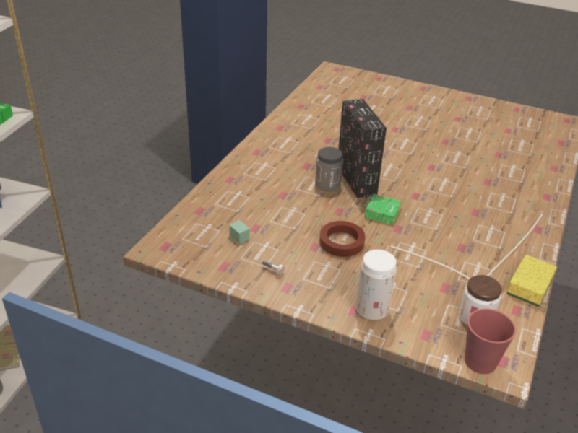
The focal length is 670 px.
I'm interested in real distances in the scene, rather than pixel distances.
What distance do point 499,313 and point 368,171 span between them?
56.7 cm

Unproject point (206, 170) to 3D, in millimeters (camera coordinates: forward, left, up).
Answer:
(3124, 384, 213)

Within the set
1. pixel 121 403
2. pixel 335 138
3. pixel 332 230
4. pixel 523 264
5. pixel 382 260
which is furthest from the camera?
pixel 335 138

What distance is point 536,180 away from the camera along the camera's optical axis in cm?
189.1

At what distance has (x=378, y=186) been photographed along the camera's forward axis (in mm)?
1788

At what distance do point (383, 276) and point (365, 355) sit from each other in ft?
3.583

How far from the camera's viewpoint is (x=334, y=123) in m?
2.114

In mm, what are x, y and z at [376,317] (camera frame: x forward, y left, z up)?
(1425, -186, -215)

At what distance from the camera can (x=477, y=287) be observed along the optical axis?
1.386 metres

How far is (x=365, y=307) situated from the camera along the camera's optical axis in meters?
1.415

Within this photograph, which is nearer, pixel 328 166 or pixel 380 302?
pixel 380 302

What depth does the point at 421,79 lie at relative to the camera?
4186 mm

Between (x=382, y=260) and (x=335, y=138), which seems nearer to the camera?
(x=382, y=260)

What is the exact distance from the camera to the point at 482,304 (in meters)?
1.376

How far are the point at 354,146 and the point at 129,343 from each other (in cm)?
83.8

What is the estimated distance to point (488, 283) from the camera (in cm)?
139.8

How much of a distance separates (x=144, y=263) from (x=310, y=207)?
45.6 cm
